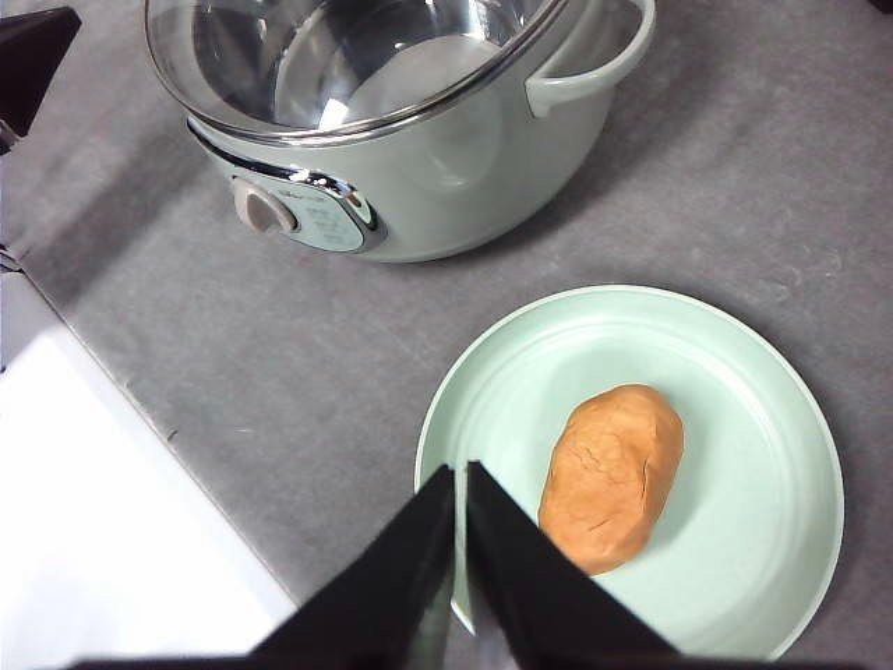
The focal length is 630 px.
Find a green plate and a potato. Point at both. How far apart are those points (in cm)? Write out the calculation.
Green plate: pixel (754, 378), depth ~ 31.7 cm
Potato: pixel (613, 473), depth ~ 27.6 cm
Difference across the image ~ 8.9 cm
Depth difference = 31.7 - 27.6 = 4.1 cm
Distance = sqrt(difference across the image**2 + depth difference**2) = sqrt(8.9**2 + 4.1**2) = 9.8 cm
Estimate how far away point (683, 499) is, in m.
0.315
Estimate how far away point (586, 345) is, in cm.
35.0
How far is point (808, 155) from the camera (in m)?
0.364
